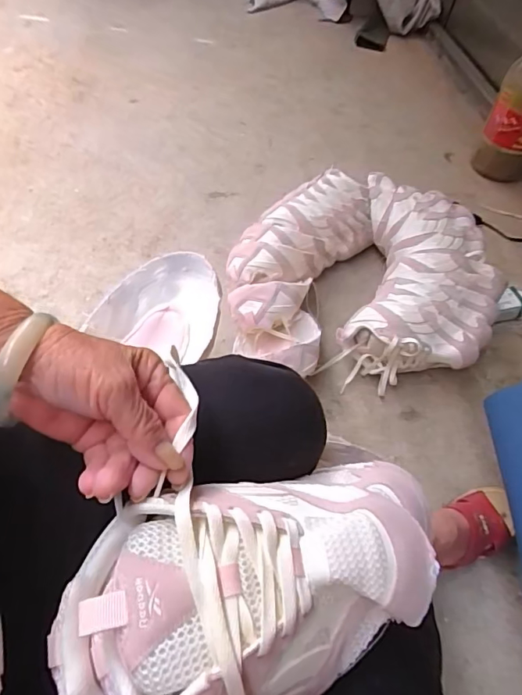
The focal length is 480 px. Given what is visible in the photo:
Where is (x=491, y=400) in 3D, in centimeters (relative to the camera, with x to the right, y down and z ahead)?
(30.3, 7.0, 63.0)

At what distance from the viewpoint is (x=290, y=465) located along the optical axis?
0.354m

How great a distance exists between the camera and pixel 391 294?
2.749 feet

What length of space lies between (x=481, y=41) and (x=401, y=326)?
4.126 ft

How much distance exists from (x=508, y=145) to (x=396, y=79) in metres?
0.519

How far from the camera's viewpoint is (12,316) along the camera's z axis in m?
0.257

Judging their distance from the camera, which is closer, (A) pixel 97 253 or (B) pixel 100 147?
(A) pixel 97 253

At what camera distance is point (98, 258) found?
1.028 meters

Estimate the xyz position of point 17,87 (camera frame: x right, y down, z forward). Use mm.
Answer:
(-717, -766, 1416)

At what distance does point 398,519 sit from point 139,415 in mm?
167

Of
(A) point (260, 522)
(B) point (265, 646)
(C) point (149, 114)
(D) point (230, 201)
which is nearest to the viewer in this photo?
(B) point (265, 646)

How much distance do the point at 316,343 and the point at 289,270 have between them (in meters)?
0.174

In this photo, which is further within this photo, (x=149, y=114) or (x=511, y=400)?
(x=149, y=114)

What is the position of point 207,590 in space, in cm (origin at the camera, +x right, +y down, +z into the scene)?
(-2.7, 12.3, 24.2)

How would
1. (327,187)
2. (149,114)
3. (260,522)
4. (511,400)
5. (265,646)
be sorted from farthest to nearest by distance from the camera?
(149,114)
(327,187)
(511,400)
(260,522)
(265,646)

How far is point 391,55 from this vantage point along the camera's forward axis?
1619 mm

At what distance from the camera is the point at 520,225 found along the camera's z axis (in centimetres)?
110.7

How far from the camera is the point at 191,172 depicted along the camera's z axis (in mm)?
1192

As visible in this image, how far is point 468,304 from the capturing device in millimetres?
831

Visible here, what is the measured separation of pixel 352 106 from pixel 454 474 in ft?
3.651

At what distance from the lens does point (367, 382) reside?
2.803 ft

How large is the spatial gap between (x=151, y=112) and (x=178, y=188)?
0.344 metres

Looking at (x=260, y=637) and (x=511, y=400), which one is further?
(x=511, y=400)
